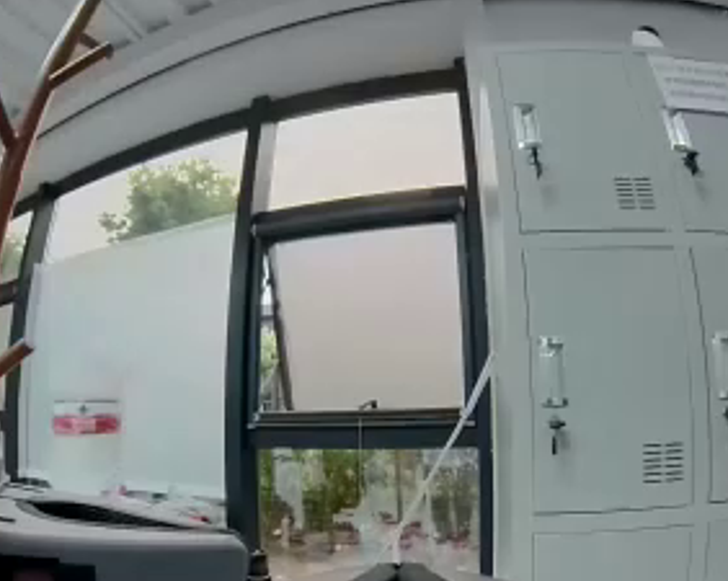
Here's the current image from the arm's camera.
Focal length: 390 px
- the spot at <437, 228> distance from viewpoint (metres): 1.5
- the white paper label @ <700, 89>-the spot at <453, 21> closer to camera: white paper label @ <700, 89>
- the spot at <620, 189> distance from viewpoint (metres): 0.6
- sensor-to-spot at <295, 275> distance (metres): 1.7
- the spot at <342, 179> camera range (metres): 1.7
